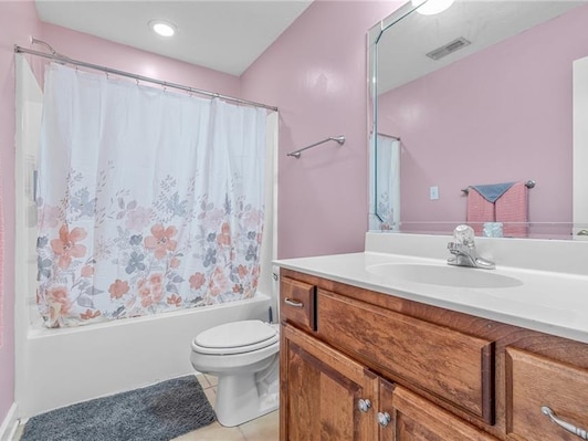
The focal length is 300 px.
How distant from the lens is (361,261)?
118 centimetres

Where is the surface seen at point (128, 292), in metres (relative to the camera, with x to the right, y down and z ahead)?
(-0.97, 0.42, 1.82)

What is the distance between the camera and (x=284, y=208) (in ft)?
7.29

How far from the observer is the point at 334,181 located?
173 cm

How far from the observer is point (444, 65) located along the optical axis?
48.3 inches

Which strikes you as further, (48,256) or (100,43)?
(100,43)

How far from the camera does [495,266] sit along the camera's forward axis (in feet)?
3.23

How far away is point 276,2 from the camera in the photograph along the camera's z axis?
1864 mm

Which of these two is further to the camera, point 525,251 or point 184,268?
point 184,268

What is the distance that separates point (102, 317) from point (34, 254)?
19.4 inches

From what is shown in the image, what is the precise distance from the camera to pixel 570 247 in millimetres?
831

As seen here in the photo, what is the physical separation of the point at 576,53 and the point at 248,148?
1.73m

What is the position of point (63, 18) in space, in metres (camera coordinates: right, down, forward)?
(-1.53, -1.34, 2.07)

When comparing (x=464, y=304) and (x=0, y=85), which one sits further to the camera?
(x=0, y=85)

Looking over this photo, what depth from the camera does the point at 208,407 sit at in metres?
1.63

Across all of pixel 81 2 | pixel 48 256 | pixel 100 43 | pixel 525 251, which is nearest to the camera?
pixel 525 251

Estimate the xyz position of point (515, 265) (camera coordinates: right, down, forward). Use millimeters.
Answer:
(703, 144, 946)

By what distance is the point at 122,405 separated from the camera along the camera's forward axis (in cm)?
164

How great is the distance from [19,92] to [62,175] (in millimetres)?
437

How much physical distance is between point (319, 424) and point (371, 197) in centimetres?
97

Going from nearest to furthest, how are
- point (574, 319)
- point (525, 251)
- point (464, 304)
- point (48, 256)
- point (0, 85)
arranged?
1. point (574, 319)
2. point (464, 304)
3. point (525, 251)
4. point (0, 85)
5. point (48, 256)

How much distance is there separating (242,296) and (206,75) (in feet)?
6.34

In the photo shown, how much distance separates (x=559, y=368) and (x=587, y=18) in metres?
1.01
